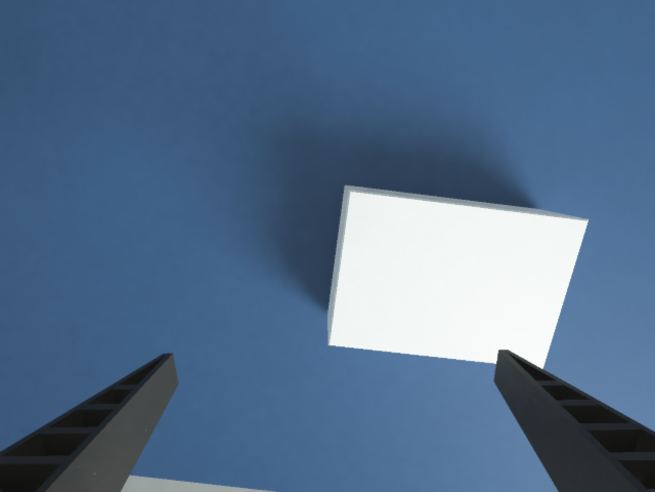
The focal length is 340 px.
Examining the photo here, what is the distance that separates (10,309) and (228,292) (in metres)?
0.132

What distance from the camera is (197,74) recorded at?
6.76 inches

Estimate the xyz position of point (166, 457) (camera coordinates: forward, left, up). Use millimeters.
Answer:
(227, 109, -143)

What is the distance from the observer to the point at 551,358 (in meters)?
0.210

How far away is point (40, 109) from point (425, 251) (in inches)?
8.27

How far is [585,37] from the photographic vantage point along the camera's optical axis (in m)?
0.168

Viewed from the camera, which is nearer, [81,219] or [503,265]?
[503,265]

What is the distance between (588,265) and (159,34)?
0.266 m

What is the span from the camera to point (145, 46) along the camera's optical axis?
0.553ft

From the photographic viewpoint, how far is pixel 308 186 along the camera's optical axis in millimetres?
185

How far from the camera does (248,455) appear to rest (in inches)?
8.93

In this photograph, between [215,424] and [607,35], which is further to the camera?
[215,424]

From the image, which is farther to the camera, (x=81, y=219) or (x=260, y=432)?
(x=260, y=432)

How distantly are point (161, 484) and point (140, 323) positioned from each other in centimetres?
53.2

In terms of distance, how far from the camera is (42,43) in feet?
0.552

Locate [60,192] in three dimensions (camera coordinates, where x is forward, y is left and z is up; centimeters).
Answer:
(18.5, 14.7, 3.0)

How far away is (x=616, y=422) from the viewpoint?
0.264ft
